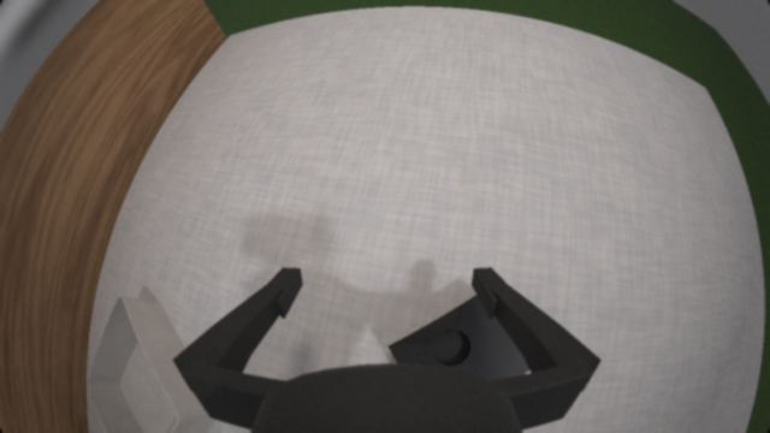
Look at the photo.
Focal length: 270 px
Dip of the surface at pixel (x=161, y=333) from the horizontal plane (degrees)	90 degrees
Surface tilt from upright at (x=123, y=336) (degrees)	0 degrees
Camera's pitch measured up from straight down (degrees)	24 degrees
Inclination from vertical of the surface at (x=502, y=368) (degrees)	90 degrees
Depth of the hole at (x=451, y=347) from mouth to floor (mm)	8 mm
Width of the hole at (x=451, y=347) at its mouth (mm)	21 mm
